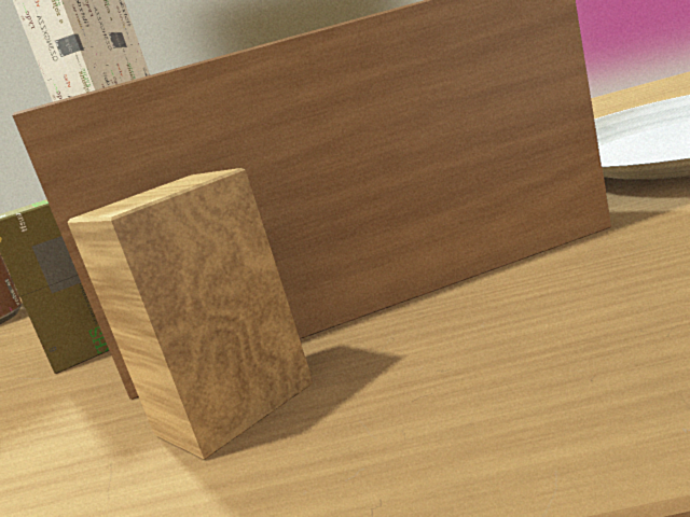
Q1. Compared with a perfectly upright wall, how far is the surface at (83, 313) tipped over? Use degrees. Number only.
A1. 0

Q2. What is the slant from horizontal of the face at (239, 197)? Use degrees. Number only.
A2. 90

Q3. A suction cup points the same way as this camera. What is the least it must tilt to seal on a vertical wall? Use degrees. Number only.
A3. 16

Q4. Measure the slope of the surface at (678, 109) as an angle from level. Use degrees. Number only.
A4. 29

